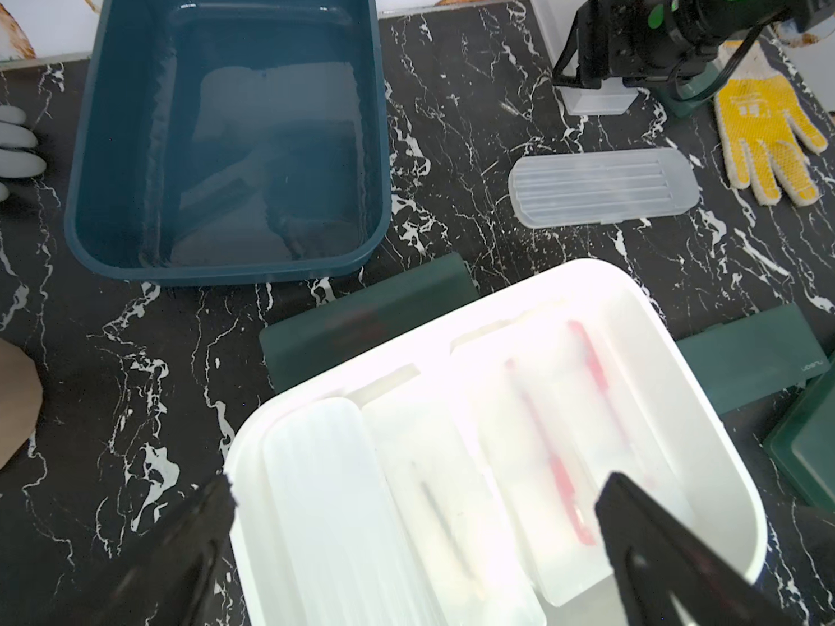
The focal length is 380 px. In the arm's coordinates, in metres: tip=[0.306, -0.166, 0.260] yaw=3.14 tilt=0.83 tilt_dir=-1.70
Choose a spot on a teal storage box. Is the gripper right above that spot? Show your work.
Teal storage box: pixel (127, 129)
Going straight down, the gripper lands at: (383, 449)
Offset right in the image ≈ -0.245 m
Offset up in the image ≈ 0.262 m
Image right, in the arm's axes = (cos(yaw), sin(yaw)) = (cos(3.14), sin(3.14)) = (-1.000, 0.002)
Image up, in the arm's axes = (-sin(yaw), cos(yaw)) = (-0.002, -1.000)
Move = offset right × image right + offset up × image up = -0.245 × (-1.000, 0.002) + 0.262 × (-0.002, -1.000) = (0.244, -0.262) m
Goal = tip + move = (0.306, -0.166) + (0.244, -0.262) = (0.550, -0.428) m
Distance to move = √(0.244² + (-0.262)²) = 0.358 m
Lined up (within 0.02 m)? 0.358 ≥ 0.02, so no
